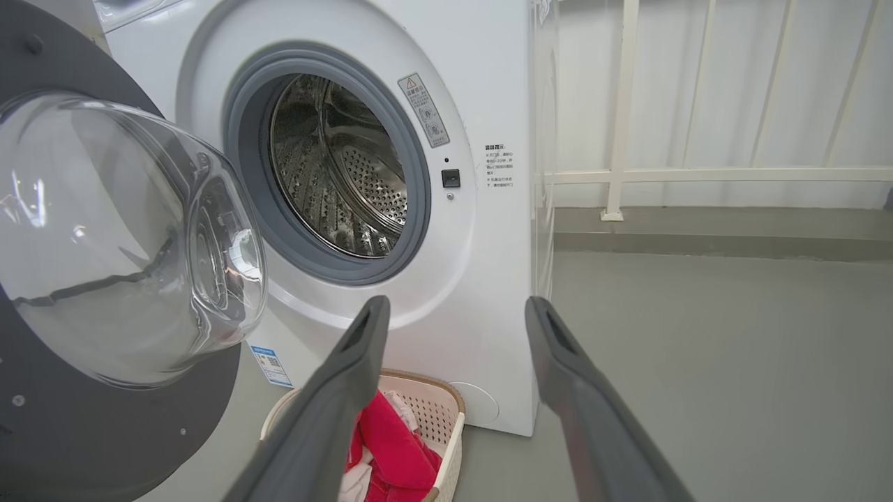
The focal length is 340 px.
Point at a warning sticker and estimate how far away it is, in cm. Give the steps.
Pixel: (410, 84)
Edges: (407, 77), (442, 144)
Span in pixels = √((442 − 407)² + (144 − 77)²) = 76 px
Physical span ≈ 8.1 cm
Distance = focal length × physical span / span in pixels = 340 × 8.1 / 76 = 36.2 cm
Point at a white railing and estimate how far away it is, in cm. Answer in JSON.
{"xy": [621, 175], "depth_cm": 116.7}
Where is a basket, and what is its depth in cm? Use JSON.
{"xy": [429, 394], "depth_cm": 58.3}
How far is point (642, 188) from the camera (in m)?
1.285
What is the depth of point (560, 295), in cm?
100.6
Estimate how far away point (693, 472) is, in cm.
51.7
